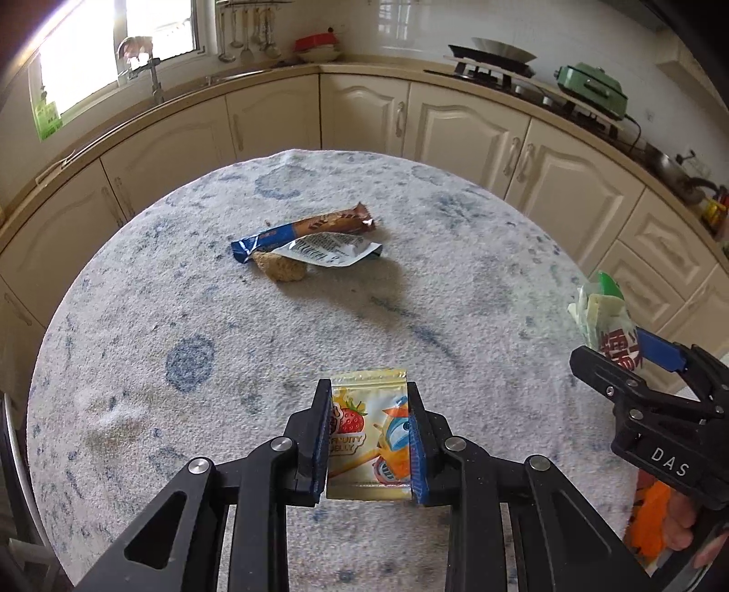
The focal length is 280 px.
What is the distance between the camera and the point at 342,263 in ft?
0.556

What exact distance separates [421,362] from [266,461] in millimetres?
114

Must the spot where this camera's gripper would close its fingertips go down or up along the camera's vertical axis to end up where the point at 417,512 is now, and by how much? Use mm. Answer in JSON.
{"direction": "down", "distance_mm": 59}

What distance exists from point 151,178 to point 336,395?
0.826m

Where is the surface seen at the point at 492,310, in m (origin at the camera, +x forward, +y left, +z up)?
(0.186, -0.090, 0.006)

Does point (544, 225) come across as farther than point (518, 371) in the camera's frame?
Yes

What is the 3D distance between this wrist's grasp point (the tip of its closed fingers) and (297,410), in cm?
3.9

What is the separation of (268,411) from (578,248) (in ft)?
3.177

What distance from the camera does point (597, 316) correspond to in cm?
13.6

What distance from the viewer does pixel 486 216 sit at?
253mm

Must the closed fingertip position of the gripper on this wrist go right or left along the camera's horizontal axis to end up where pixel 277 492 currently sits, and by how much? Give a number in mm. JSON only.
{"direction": "left", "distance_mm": 21}

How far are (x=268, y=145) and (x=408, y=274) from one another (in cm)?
92.3

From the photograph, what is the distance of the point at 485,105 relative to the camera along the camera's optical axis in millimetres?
581

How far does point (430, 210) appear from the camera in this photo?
25.1 cm

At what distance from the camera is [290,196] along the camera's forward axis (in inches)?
10.21

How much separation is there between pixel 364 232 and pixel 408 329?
0.309 feet

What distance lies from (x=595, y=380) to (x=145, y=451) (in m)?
0.255

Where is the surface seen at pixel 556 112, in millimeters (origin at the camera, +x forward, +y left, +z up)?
(497, -541, 584)

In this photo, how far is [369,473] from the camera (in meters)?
0.086

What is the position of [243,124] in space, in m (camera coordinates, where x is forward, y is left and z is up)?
(0.684, 0.382, 0.619)

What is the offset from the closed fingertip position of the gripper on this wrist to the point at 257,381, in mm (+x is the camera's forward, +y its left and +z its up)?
(19, 60, 0)

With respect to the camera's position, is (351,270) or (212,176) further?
(212,176)

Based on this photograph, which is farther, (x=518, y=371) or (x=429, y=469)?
(x=518, y=371)

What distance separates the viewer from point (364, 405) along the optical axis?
103mm

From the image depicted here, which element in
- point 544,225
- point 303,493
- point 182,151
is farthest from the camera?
point 544,225

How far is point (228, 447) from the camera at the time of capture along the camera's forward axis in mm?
127

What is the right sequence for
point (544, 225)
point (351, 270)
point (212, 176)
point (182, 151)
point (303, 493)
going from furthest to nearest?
point (544, 225) > point (182, 151) > point (212, 176) > point (351, 270) > point (303, 493)
